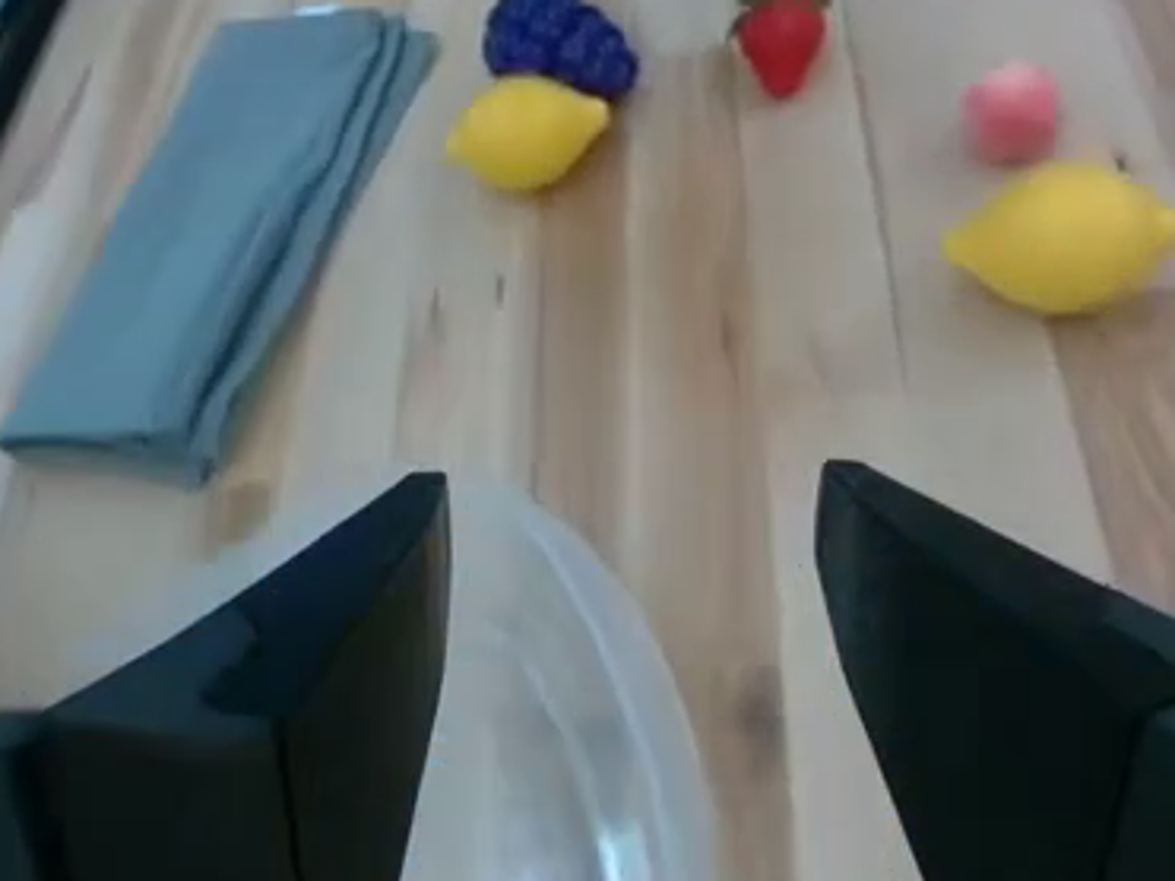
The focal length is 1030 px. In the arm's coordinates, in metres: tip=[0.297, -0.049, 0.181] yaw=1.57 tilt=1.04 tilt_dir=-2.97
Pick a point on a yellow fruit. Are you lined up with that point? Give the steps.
Yellow fruit: at (1075, 229)
Where the gripper would land, going straight down: (795, 868)
Offset right in the image ≈ 0.106 m
Offset up in the image ≈ 0.147 m
Image right, in the arm's axes = (cos(yaw), sin(yaw)) = (cos(1.57), sin(1.57)) = (0.001, 1.000)
Image up, in the arm's axes = (-sin(yaw), cos(yaw)) = (-1.000, 0.001)
Move = offset right × image right + offset up × image up = 0.106 × (0.001, 1.000) + 0.147 × (-1.000, 0.001) = (-0.147, 0.106) m
Target = tip + move = (0.297, -0.049) + (-0.147, 0.106) = (0.150, 0.057) m
Length of the move = √((-0.147)² + 0.106²) = 0.181 m
Lined up (within 0.02 m)? 0.181 ≥ 0.02, so no
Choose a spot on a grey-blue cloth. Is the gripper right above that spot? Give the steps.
Grey-blue cloth: at (273, 147)
Where the gripper would land, going straight down: (795, 868)
Offset right in the image ≈ -0.179 m
Offset up in the image ≈ 0.296 m
Image right, in the arm's axes = (cos(yaw), sin(yaw)) = (cos(1.57), sin(1.57)) = (0.001, 1.000)
Image up, in the arm's axes = (-sin(yaw), cos(yaw)) = (-1.000, 0.001)
Move = offset right × image right + offset up × image up = -0.179 × (0.001, 1.000) + 0.296 × (-1.000, 0.001) = (-0.296, -0.179) m
Target = tip + move = (0.297, -0.049) + (-0.296, -0.179) = (0.001, -0.228) m
Length of the move = √((-0.296)² + (-0.179)²) = 0.346 m
Lined up (within 0.02 m)? 0.346 ≥ 0.02, so no
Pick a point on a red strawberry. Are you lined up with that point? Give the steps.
Red strawberry: at (780, 26)
Where the gripper would land, going straight down: (795, 868)
Offset right in the image ≈ 0.042 m
Offset up in the image ≈ 0.271 m
Image right, in the arm's axes = (cos(yaw), sin(yaw)) = (cos(1.57), sin(1.57)) = (0.001, 1.000)
Image up, in the arm's axes = (-sin(yaw), cos(yaw)) = (-1.000, 0.001)
Move = offset right × image right + offset up × image up = 0.042 × (0.001, 1.000) + 0.271 × (-1.000, 0.001) = (-0.271, 0.042) m
Target = tip + move = (0.297, -0.049) + (-0.271, 0.042) = (0.026, -0.007) m
Length of the move = √((-0.271)² + 0.042²) = 0.274 m
Lined up (within 0.02 m)? 0.274 ≥ 0.02, so no
